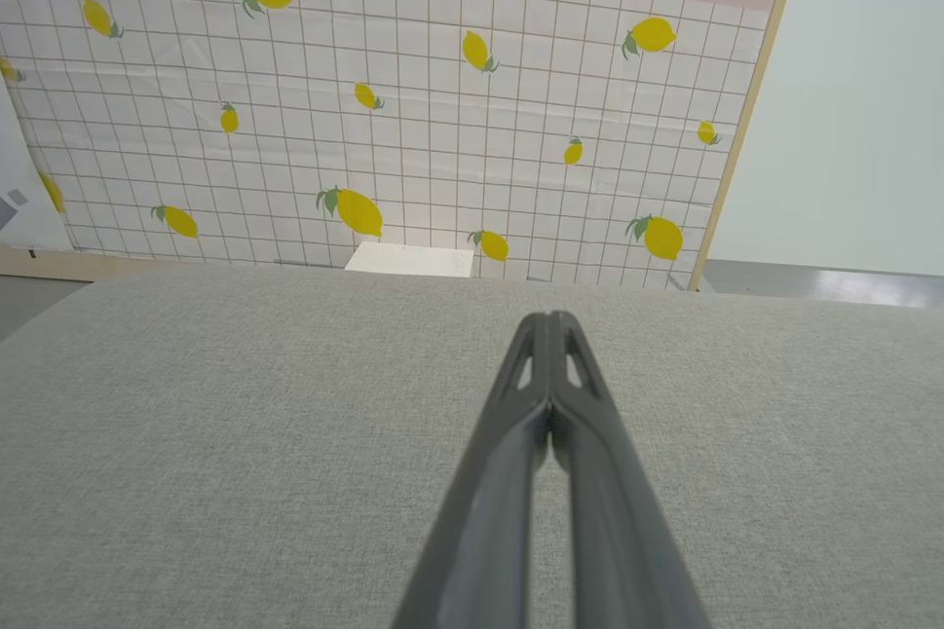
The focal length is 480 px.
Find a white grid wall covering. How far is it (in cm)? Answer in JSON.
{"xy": [451, 156], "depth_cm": 81.3}
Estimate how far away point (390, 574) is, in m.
0.200
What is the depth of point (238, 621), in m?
0.181
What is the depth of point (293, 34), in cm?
71.0
